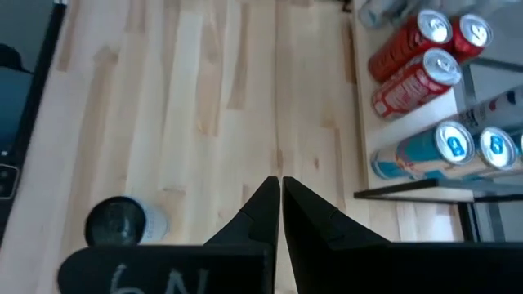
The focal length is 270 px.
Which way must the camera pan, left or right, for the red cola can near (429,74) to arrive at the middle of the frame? Right
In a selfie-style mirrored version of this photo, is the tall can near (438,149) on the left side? Yes
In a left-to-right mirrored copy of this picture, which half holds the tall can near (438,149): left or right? Left
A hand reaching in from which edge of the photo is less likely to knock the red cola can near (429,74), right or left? Left
